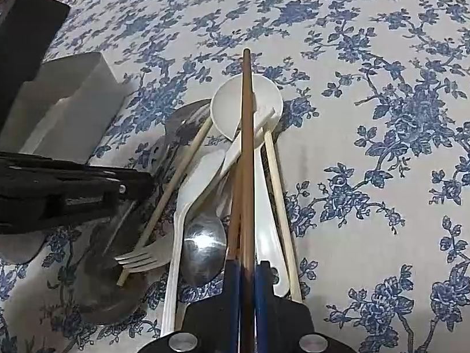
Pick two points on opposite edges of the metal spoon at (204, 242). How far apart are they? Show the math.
Physical span ~ 4.7 cm
Edges: (200, 286), (208, 212)
Apparent span = sqrt((208 - 200)**2 + (286 - 212)**2) = 74 px
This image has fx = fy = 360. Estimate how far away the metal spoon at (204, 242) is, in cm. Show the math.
Distance = focal length * physical span / apparent span = 360 * 4.7 / 74 = 22.9 cm
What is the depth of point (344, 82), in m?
0.286
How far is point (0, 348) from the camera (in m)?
0.200
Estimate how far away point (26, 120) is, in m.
0.343
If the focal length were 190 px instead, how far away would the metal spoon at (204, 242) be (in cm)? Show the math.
Distance = focal length * physical span / apparent span = 190 * 4.7 / 74 = 12.1 cm
